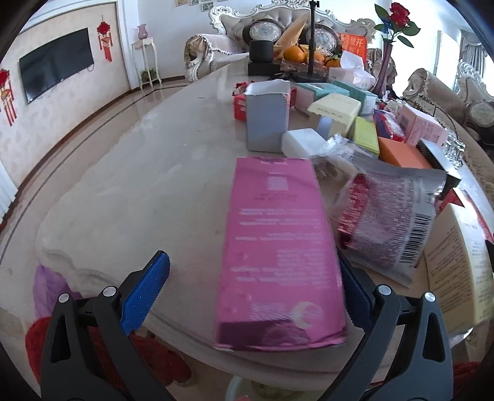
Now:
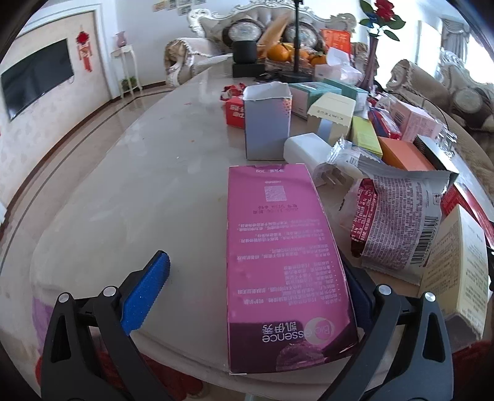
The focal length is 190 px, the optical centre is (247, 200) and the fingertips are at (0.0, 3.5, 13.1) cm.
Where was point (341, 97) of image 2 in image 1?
[347, 98]
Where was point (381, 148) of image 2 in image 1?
[379, 147]
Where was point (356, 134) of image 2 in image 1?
[355, 132]
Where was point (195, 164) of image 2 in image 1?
[201, 152]
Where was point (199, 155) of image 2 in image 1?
[206, 145]
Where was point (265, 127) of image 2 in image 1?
[264, 121]
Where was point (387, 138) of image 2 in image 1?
[389, 139]
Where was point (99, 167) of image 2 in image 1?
[114, 149]
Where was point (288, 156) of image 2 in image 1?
[286, 149]
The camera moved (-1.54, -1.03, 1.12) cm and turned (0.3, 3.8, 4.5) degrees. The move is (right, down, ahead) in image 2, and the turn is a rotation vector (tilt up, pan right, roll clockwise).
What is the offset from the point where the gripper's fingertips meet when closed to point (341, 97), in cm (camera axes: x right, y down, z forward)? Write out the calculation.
Match in image 1: (347, 98)
Lens distortion: noticeable, but triangulation still works here
With the camera's turn undone = (347, 98) rotated by (-0.3, -3.8, -4.5) degrees = (323, 96)
Parallax in x = 323 - 341 = -18 px
Pixels from centre = 323 - 247 = 76 px
Depth = (focal length * move right - pixels from centre * move ahead) / parallax = (190 * (-1.54) - 76 * 1.12) / (-18) = (-292.6 - 85.12) / (-18) = -377.72 / (-18) = 21.0 cm
Right of the camera ~ 13.1 cm
Down from the camera ~ -14.3 cm
From the fingertips = (right, down, depth) - fingertips = (13.1, -14.3, 21.0) - (0.0, 3.5, 13.1) = (13.1, -17.8, 7.9) cm
Would the fingertips close on that exact spot? no
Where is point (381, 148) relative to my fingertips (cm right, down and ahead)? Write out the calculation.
Match in image 1: (379, 147)
Lens distortion: too large to triangulate
Depth by eye ~ 16.0 cm
Right of the camera ~ 14.4 cm
Down from the camera ~ -5.5 cm
From the fingertips = (right, down, depth) - fingertips = (14.4, -5.5, 16.0) - (0.0, 3.5, 13.1) = (14.4, -9.0, 2.9) cm
Would the fingertips close on that exact spot? no
